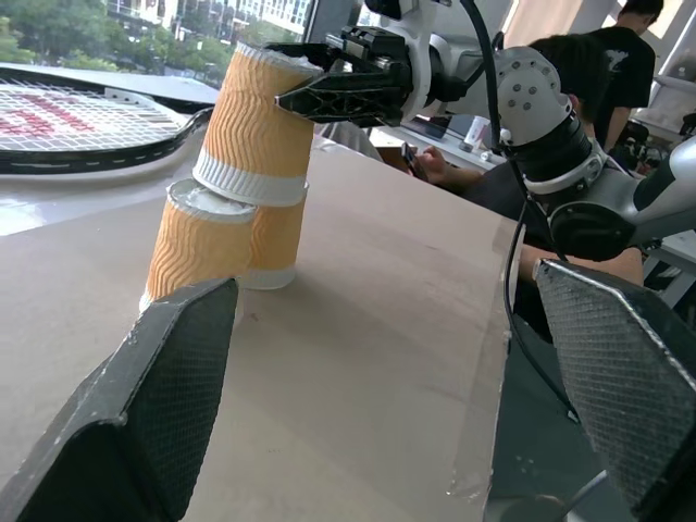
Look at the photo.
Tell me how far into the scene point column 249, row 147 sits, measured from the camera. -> 26.1 centimeters
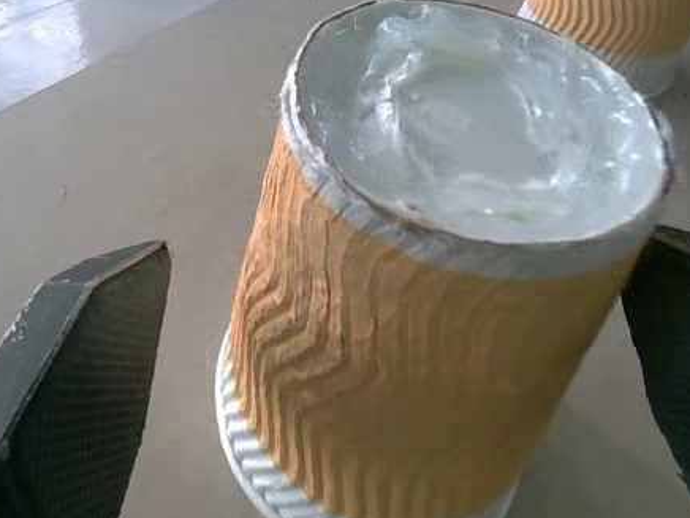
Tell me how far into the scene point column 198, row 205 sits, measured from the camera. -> 16.2 centimeters
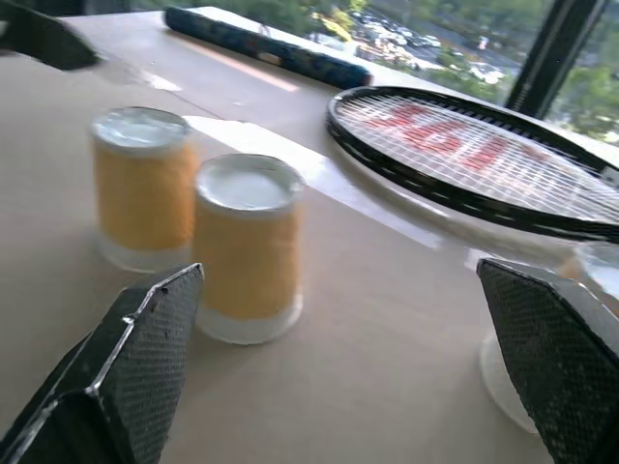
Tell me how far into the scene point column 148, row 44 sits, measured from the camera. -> 57.0 centimeters
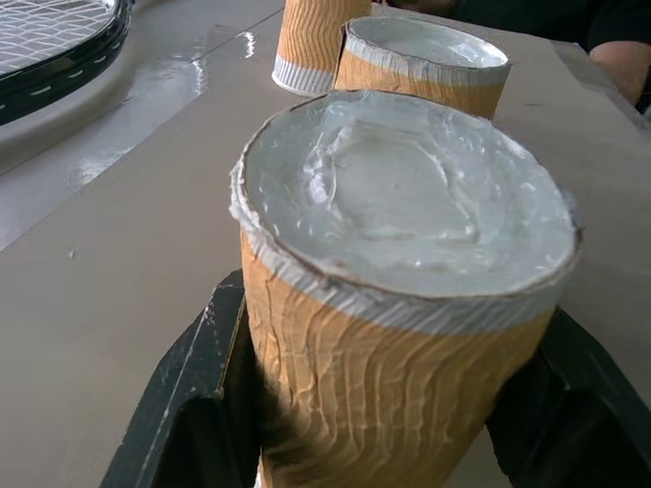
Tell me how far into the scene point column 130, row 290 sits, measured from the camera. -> 12.6 centimeters
